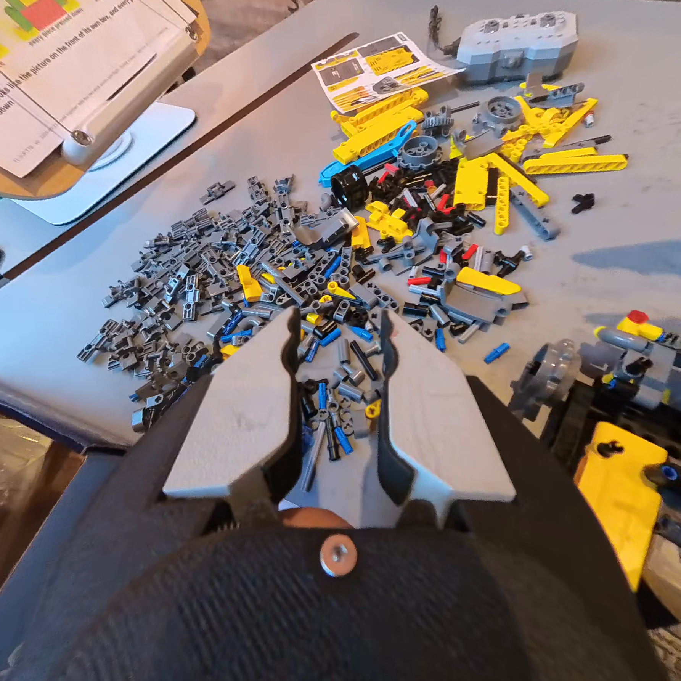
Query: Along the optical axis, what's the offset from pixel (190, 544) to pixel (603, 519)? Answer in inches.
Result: 2.3 inches
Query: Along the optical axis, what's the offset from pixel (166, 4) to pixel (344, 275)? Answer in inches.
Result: -4.0 inches
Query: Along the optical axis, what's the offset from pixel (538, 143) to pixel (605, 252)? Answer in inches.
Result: -2.3 inches
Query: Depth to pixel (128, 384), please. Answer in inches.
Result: 9.1 inches
